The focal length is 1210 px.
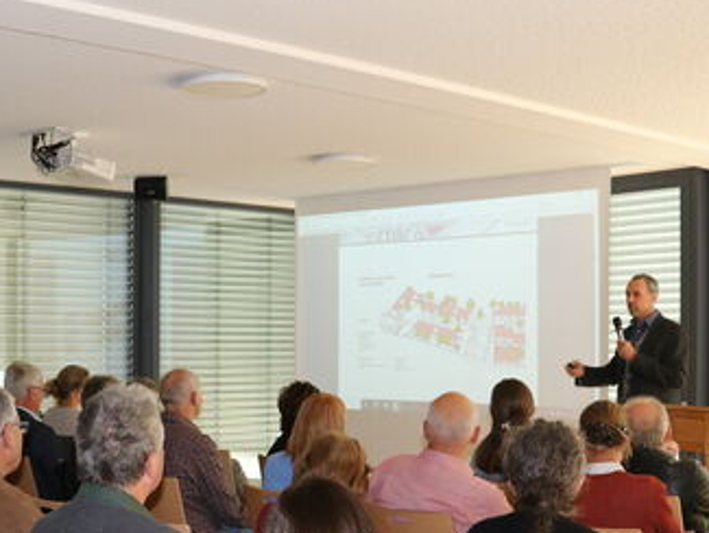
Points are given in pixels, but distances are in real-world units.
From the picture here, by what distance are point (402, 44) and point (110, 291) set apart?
5340mm

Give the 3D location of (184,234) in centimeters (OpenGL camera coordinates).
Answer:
(-151, 28, -1068)

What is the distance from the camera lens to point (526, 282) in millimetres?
9083

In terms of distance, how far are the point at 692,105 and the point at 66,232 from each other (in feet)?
16.8

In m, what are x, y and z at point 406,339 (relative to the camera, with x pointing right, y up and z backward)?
(0.41, -0.59, -9.87)

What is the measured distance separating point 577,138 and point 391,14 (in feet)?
9.70

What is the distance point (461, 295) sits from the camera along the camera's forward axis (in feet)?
31.1

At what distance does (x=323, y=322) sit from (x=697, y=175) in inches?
126

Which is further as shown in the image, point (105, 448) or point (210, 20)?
point (210, 20)

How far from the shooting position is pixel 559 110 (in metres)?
6.82

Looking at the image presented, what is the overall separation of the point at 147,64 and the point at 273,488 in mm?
2012

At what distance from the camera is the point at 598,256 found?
28.7ft

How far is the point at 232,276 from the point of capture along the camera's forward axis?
36.7ft

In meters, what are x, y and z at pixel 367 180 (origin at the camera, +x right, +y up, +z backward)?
(0.09, 0.66, -9.57)

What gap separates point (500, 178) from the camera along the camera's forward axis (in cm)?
936

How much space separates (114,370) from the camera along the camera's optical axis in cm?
1003

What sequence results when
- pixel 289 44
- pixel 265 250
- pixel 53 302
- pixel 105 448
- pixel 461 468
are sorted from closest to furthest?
pixel 105 448 < pixel 461 468 < pixel 289 44 < pixel 53 302 < pixel 265 250

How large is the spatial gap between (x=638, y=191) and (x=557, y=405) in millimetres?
1729

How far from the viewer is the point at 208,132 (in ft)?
24.1

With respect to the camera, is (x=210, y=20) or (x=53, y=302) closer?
(x=210, y=20)

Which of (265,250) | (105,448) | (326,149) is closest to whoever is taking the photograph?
(105,448)

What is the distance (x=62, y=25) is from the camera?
4.73 meters

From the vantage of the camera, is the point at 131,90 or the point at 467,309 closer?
the point at 131,90
